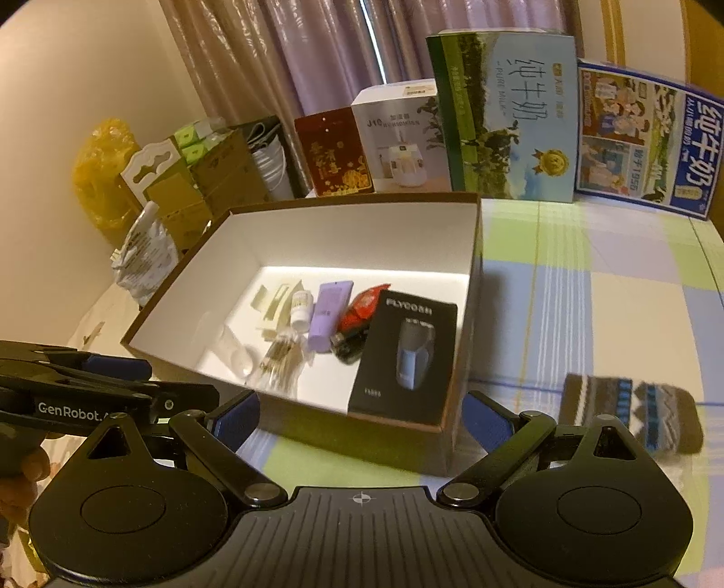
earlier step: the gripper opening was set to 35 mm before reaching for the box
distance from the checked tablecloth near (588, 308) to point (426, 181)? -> Around 31.5 cm, point to point.
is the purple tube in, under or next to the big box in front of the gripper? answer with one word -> in
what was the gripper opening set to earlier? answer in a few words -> it was 35 mm
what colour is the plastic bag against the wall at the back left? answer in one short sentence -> the plastic bag is yellow.
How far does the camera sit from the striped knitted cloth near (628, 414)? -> That's 20.0 cm.
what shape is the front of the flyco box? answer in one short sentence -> the front of the flyco box is rectangular.
